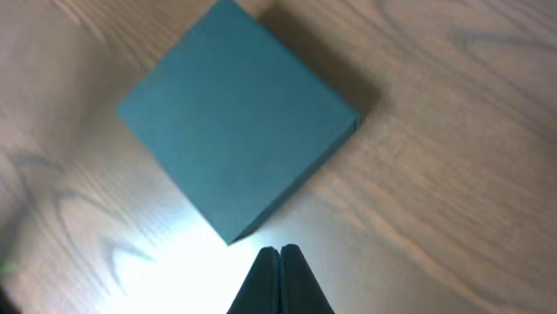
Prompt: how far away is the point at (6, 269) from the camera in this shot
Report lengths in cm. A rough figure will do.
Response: roughly 50 cm

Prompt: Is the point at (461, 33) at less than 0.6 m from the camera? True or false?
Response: true

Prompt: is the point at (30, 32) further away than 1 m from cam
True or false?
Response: false

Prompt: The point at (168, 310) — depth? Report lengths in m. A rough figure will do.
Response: roughly 0.44 m

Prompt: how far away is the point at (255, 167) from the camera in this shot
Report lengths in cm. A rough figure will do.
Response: roughly 35 cm

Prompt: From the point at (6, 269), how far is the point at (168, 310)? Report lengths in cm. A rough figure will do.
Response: roughly 26 cm

